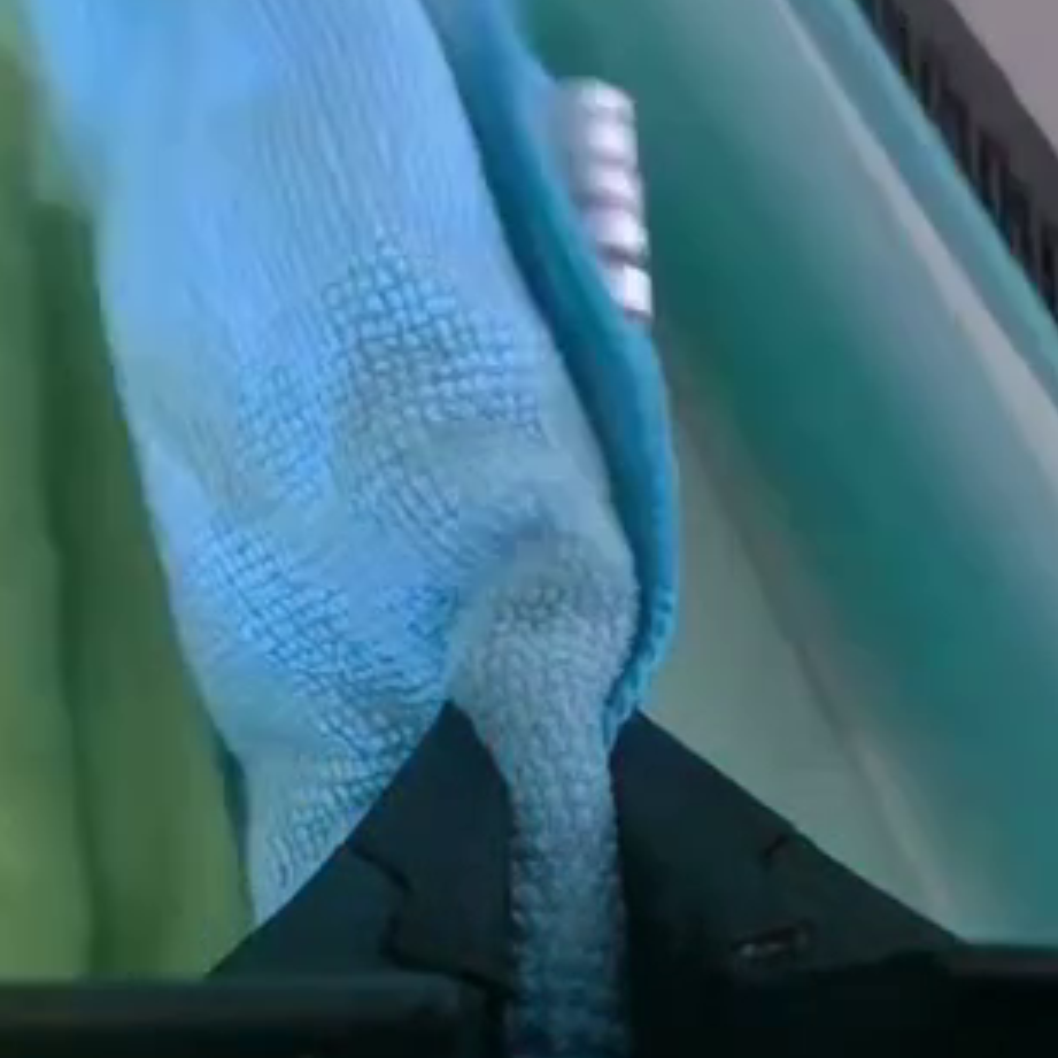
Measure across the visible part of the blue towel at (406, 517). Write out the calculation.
Physical span ≈ 5.3 cm
Edge pixels: (170, 577), (668, 451)
Span in pixels = √((668 − 170)² + (577 − 451)²) = 514 px
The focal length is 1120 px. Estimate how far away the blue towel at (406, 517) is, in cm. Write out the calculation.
Depth = focal length × physical span ÷ span in pixels = 1120 × 5.3 ÷ 514 = 11.5 cm
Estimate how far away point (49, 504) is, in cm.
14.1
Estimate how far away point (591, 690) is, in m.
0.094
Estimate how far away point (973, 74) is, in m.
0.200
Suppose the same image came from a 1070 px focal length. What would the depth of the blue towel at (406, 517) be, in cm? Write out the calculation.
Depth = focal length × physical span ÷ span in pixels = 1070 × 5.3 ÷ 514 = 11.0 cm
